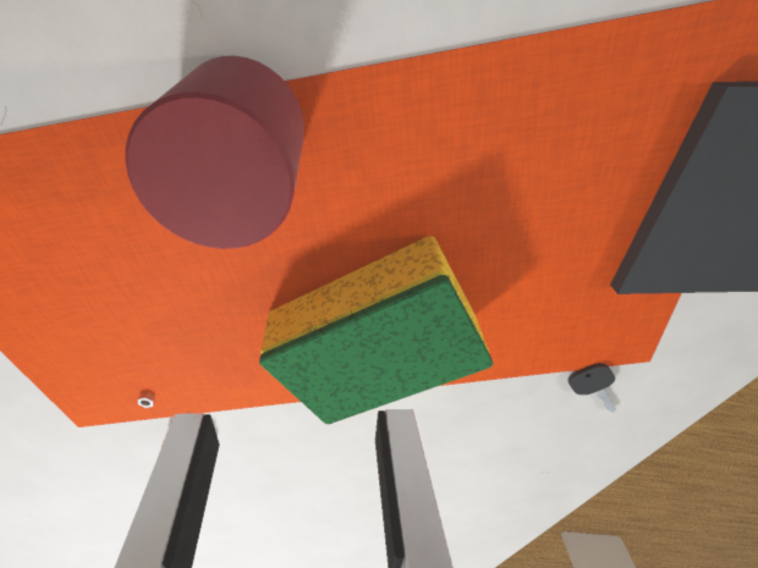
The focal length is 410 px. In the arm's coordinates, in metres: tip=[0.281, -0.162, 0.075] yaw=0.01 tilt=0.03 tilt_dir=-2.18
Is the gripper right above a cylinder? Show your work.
Cylinder: at (219, 154)
Where the gripper would land: (312, 232)
Offset right in the picture ≈ -0.023 m
Offset up in the picture ≈ 0.060 m
Picture right, in the arm's axes = (cos(yaw), sin(yaw)) = (cos(0.01), sin(0.01)) = (1.000, 0.010)
Picture up, in the arm's axes = (-sin(yaw), cos(yaw)) = (-0.010, 1.000)
Move = offset right · picture right + offset up · picture up = -0.023 · (1.000, 0.010) + 0.060 · (-0.010, 1.000) = (-0.024, 0.060) m
Goal = tip + move = (0.281, -0.162) + (-0.024, 0.060) = (0.257, -0.102) m
Distance to move = √((-0.024)² + 0.060²) = 0.065 m
Lined up (within 0.02 m)? 0.065 ≥ 0.02, so no
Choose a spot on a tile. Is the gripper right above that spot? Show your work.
Tile: at (754, 192)
Where the gripper would land: (312, 232)
Offset right in the picture ≈ 0.202 m
Offset up in the picture ≈ 0.027 m
Picture right, in the arm's axes = (cos(yaw), sin(yaw)) = (cos(0.01), sin(0.01)) = (1.000, 0.010)
Picture up, in the arm's axes = (-sin(yaw), cos(yaw)) = (-0.010, 1.000)
Move = offset right · picture right + offset up · picture up = 0.202 · (1.000, 0.010) + 0.027 · (-0.010, 1.000) = (0.202, 0.029) m
Goal = tip + move = (0.281, -0.162) + (0.202, 0.029) = (0.483, -0.133) m
Distance to move = √(0.202² + 0.029²) = 0.204 m
Lined up (within 0.02 m)? 0.204 ≥ 0.02, so no
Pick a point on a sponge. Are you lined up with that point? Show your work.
Sponge: at (375, 335)
Where the gripper would land: (312, 232)
Offset right in the picture ≈ 0.031 m
Offset up in the picture ≈ -0.033 m
Picture right, in the arm's axes = (cos(yaw), sin(yaw)) = (cos(0.01), sin(0.01)) = (1.000, 0.010)
Picture up, in the arm's axes = (-sin(yaw), cos(yaw)) = (-0.010, 1.000)
Move = offset right · picture right + offset up · picture up = 0.031 · (1.000, 0.010) + (-0.033) · (-0.010, 1.000) = (0.031, -0.033) m
Goal = tip + move = (0.281, -0.162) + (0.031, -0.033) = (0.312, -0.195) m
Distance to move = √(0.031² + (-0.033)²) = 0.045 m
Lined up (within 0.02 m)? 0.045 ≥ 0.02, so no
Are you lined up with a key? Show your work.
Key: at (593, 382)
Where the gripper would land: (312, 232)
Offset right in the picture ≈ 0.188 m
Offset up in the picture ≈ -0.116 m
Picture right, in the arm's axes = (cos(yaw), sin(yaw)) = (cos(0.01), sin(0.01)) = (1.000, 0.010)
Picture up, in the arm's axes = (-sin(yaw), cos(yaw)) = (-0.010, 1.000)
Move = offset right · picture right + offset up · picture up = 0.188 · (1.000, 0.010) + (-0.116) · (-0.010, 1.000) = (0.189, -0.114) m
Goal = tip + move = (0.281, -0.162) + (0.189, -0.114) = (0.470, -0.276) m
Distance to move = √(0.189² + (-0.114)²) = 0.221 m
Lined up (within 0.02 m)? 0.221 ≥ 0.02, so no
